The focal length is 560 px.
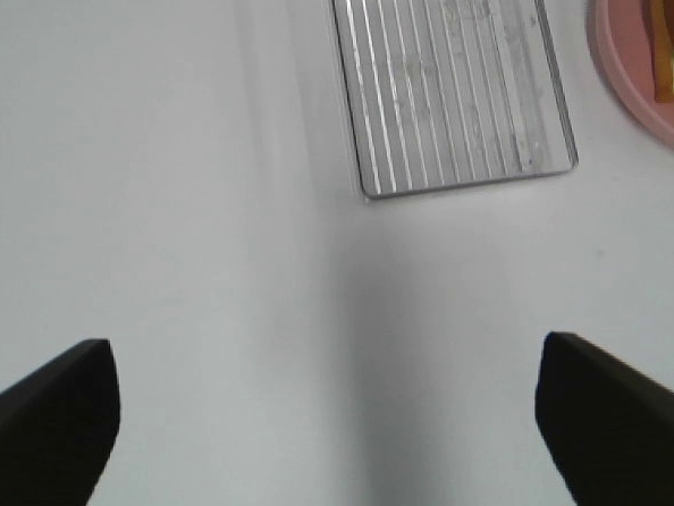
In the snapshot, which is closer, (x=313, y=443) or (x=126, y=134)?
(x=313, y=443)

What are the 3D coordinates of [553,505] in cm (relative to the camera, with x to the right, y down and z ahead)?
(13.5, 15.8, 36.4)

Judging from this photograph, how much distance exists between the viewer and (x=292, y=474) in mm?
363

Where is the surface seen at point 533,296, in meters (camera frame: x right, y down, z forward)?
(0.132, 0.029, 0.382)

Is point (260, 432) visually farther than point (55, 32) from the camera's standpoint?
No

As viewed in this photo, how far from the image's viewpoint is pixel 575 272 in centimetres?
38.5

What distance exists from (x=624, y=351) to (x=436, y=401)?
0.13m

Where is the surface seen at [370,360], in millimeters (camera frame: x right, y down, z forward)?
(22, 71, 374)

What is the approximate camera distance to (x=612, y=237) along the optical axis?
1.275 ft

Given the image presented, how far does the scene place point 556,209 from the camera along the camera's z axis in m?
0.39

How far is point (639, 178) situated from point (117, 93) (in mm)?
371

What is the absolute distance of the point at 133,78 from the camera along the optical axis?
1.296 ft

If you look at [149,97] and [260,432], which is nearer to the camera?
[260,432]

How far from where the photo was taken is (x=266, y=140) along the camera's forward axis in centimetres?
39.2

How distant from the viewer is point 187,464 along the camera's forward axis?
1.188ft

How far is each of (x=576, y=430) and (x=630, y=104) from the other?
13.53 inches

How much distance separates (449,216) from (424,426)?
140 mm

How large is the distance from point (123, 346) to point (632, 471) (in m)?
0.34

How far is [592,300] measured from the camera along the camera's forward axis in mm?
383

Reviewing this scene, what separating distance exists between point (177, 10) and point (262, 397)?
28.1 cm

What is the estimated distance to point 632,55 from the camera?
400 mm
